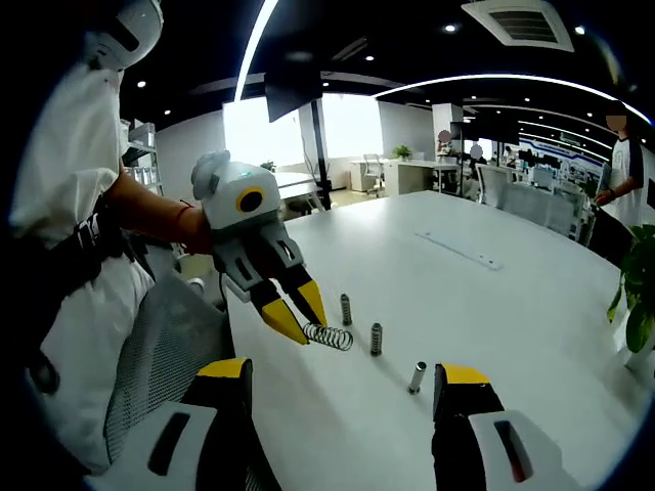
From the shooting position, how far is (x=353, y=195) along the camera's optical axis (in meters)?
4.482

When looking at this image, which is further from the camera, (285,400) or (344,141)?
(344,141)

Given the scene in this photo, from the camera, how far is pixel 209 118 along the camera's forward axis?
9.587 ft

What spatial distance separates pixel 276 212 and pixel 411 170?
13.265 ft

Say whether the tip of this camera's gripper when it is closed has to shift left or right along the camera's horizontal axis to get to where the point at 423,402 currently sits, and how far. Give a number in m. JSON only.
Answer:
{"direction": "right", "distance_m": 0.103}

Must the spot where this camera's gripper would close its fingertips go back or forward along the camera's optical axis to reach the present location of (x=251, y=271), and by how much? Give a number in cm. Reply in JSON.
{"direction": "forward", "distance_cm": 6.4}

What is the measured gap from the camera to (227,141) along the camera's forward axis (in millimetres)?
3308

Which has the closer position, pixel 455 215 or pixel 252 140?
pixel 455 215

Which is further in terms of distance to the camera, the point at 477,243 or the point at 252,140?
the point at 252,140

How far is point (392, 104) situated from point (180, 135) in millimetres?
4956

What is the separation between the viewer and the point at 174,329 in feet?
0.837

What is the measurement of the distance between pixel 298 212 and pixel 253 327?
2.544 metres

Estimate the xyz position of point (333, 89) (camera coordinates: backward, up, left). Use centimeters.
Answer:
(-373.2, 387.0, 9.1)

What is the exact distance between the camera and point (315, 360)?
296 millimetres

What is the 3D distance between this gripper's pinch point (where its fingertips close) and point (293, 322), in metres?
0.069

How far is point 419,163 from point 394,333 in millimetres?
4015

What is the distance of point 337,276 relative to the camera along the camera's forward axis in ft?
1.601

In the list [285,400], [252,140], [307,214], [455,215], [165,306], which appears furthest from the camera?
[252,140]

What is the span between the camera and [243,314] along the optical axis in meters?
0.397

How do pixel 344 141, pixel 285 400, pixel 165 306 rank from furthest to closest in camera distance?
pixel 344 141
pixel 165 306
pixel 285 400

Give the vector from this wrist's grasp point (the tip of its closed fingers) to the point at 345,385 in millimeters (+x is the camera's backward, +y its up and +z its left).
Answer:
(-130, -101, -7)

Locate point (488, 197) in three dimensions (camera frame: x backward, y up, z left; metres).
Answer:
(-1.661, 0.621, -1.462)

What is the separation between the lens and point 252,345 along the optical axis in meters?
0.325

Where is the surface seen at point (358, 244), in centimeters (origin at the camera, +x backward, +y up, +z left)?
(-62.0, 4.9, -6.2)

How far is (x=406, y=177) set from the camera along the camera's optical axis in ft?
11.940

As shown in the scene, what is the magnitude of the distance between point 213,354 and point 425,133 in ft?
21.993

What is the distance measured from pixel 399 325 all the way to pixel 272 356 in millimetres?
210
